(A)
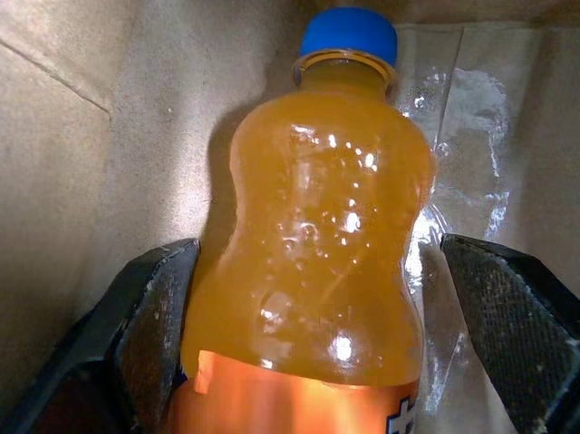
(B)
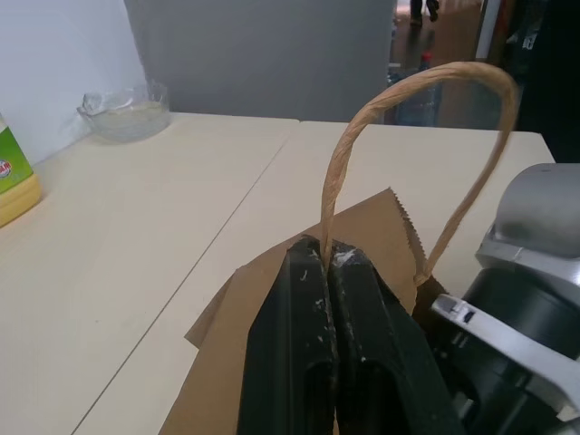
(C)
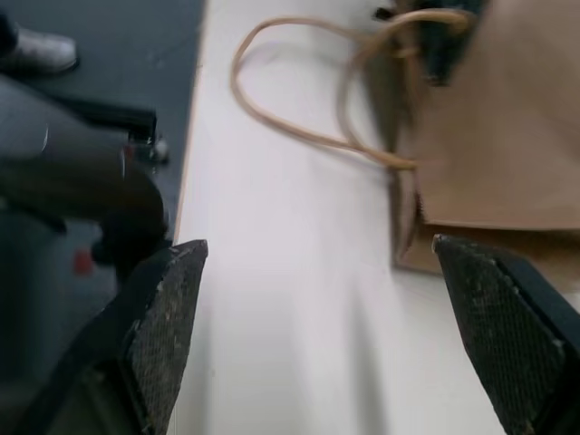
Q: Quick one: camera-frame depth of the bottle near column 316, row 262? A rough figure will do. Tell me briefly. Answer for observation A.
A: 8 centimeters.
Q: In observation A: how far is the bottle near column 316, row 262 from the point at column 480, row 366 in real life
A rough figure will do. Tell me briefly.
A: About 6 centimeters.
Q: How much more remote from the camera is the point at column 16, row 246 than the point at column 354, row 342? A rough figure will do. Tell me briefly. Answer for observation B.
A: Close to 38 centimeters.
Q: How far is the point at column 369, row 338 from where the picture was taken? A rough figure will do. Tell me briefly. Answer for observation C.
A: About 17 centimeters.
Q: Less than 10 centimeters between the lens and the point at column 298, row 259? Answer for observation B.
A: yep
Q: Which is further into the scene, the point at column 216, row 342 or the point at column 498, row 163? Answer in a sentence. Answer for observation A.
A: I'd go with the point at column 498, row 163.
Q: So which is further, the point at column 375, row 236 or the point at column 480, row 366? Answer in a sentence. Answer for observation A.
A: The point at column 480, row 366 is deeper.
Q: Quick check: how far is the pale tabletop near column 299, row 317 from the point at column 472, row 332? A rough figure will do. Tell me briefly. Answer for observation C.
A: Somewhere around 9 centimeters.
